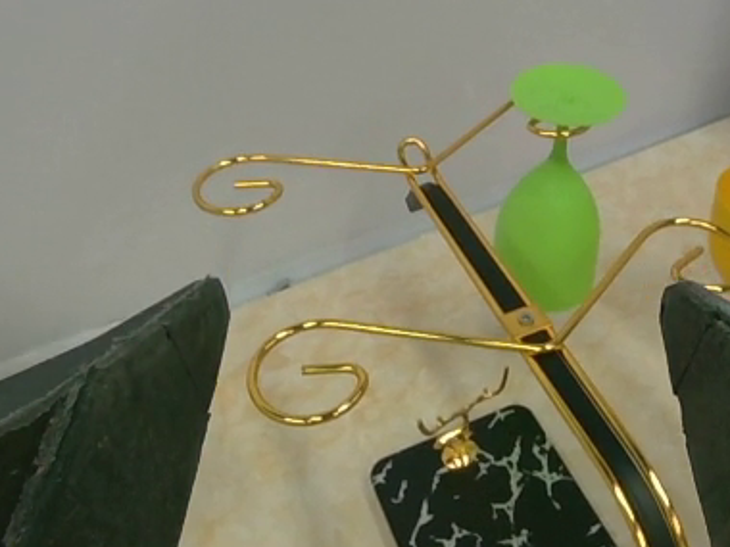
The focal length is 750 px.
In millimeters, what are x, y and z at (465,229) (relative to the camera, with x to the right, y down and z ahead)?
(54, -24, 398)

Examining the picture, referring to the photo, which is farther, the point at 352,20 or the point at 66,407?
the point at 352,20

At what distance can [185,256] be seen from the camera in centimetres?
75.2

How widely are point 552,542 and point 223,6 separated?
48.1 cm

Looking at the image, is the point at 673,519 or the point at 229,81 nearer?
the point at 673,519

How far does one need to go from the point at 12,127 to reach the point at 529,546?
50.4 centimetres

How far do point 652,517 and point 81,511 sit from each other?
0.235 metres

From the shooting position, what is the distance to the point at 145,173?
67.9 centimetres

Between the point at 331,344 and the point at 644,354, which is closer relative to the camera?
the point at 644,354

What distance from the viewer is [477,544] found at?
545 mm

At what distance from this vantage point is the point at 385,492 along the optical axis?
1.915 ft

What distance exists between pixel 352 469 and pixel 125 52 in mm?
380

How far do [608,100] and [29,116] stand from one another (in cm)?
44.4

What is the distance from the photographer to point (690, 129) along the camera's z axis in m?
0.916

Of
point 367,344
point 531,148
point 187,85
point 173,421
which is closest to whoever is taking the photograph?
point 173,421

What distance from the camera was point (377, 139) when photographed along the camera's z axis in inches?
29.53

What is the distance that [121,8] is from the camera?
22.78 inches

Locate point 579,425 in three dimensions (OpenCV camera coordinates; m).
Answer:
(0.086, 0.061, 0.301)

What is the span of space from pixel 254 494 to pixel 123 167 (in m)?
0.296

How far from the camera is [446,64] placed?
2.363ft

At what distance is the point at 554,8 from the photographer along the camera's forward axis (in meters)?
0.724

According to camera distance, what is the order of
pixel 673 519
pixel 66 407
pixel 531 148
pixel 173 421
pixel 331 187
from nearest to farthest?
1. pixel 66 407
2. pixel 173 421
3. pixel 673 519
4. pixel 331 187
5. pixel 531 148

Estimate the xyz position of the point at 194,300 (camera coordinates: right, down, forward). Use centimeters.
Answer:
(-3.0, 0.4, 13.8)
